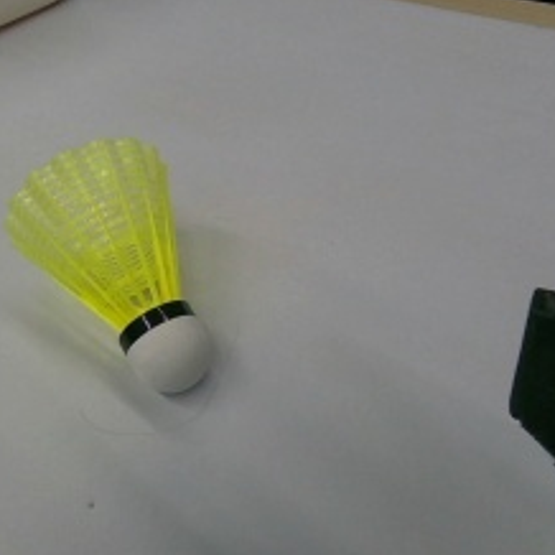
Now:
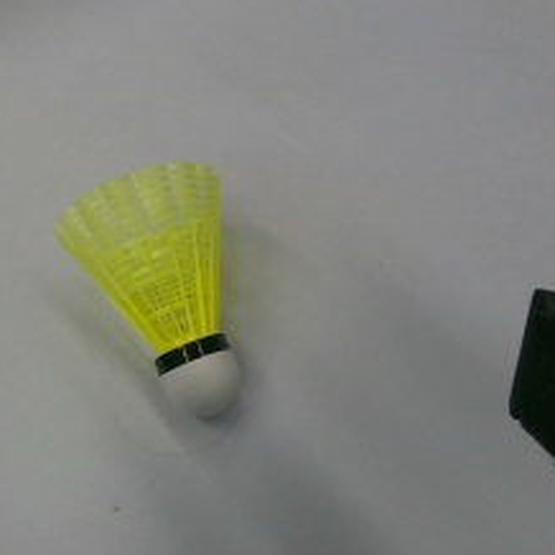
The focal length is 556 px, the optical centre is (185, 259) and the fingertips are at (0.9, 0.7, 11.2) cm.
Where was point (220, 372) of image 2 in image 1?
[188, 336]
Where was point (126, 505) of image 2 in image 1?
[100, 499]
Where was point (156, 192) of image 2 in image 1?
[107, 164]
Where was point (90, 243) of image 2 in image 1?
[43, 221]
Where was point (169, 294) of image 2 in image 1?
[128, 262]
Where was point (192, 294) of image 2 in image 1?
[152, 260]
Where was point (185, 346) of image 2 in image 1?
[148, 313]
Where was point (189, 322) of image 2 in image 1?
[151, 287]
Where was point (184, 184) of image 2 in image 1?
[133, 159]
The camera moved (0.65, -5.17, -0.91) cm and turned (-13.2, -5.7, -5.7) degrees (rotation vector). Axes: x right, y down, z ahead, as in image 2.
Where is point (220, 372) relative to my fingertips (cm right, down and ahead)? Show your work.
In image 1: (188, 336)
Lens distortion: small
Corrected for the turn = (188, 336) rotated by (13.2, 5.7, 5.7) degrees = (242, 210)
Disparity in y = 210 − 372 = -162 px
Pixels from centre = 210 − 259 = -49 px
Depth = (focal length × move down − pixels from centre × move ahead) / disparity = (556 × (-5.17) − (-49) × (-0.91)) / (-162) = (-2874.52 − 44.59) / (-162) = -2919.11 / (-162) = 18.0 cm
Right of the camera = (x − centre x) × depth / focal length = (220 − 185) × 18.0 / 556 = 1.1 cm
Down from the camera = (y − centre y) × depth / focal length = (372 − 259) × 18.0 / 556 = 3.7 cm
From the fingertips = (right, down, depth) − fingertips = (1.1, 3.7, 18.0) − (0.9, 0.7, 11.2) = (0.2, 3.0, 6.8) cm
Between the fingers? no
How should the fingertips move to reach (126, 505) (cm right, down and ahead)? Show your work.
In image 1: (100, 499)
Lens distortion: small
Corrected for the turn = (100, 499) rotated by (13.2, 5.7, 5.7) degrees = (144, 351)
Disparity in y = 351 − 505 = -154 px
Pixels from centre = 351 − 259 = 92 px
Depth = (focal length × move down − pixels from centre × move ahead) / disparity = (556 × (-5.17) − 92 × (-0.91)) / (-154) = (-2874.52 − (-83.72)) / (-154) = -2790.8 / (-154) = 18.1 cm
Right of the camera = (x − centre x) × depth / focal length = (126 − 185) × 18.1 / 556 = -1.9 cm
Down from the camera = (y − centre y) × depth / focal length = (505 − 259) × 18.1 / 556 = 8.0 cm
From the fingertips = (right, down, depth) − fingertips = (-1.9, 8.0, 18.1) − (0.9, 0.7, 11.2) = (-2.8, 7.3, 6.9) cm
Between the fingers? no
